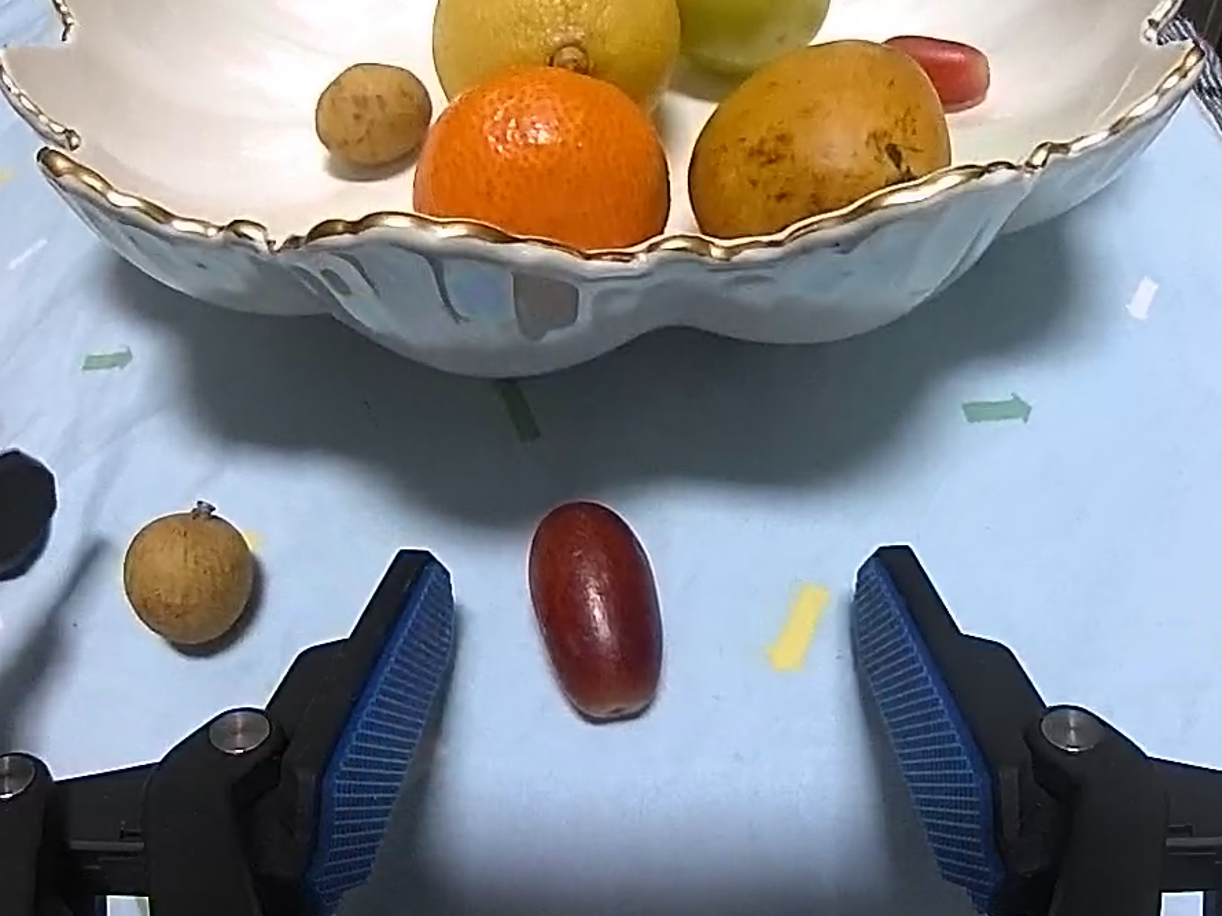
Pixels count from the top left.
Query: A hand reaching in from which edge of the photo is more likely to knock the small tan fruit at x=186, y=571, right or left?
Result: Left
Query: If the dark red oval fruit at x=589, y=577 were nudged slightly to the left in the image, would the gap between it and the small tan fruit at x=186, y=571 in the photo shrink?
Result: Yes
